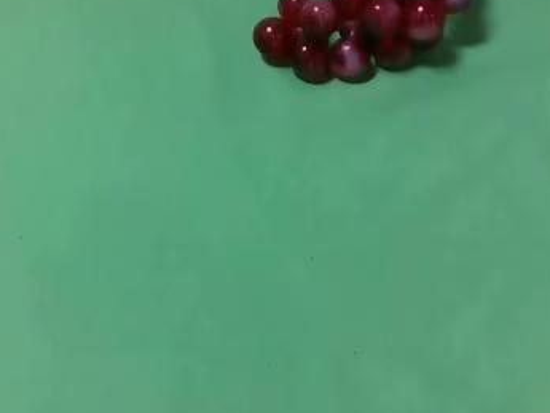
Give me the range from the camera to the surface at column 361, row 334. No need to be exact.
0.37 meters

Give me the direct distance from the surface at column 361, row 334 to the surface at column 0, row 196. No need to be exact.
0.16 meters

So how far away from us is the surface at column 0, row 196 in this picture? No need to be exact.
0.41 meters

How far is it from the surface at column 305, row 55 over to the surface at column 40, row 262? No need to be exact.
0.15 meters

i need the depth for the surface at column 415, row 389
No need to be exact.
0.35 meters

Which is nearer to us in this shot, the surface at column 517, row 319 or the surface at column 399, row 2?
the surface at column 517, row 319

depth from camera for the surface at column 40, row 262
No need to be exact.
0.39 meters

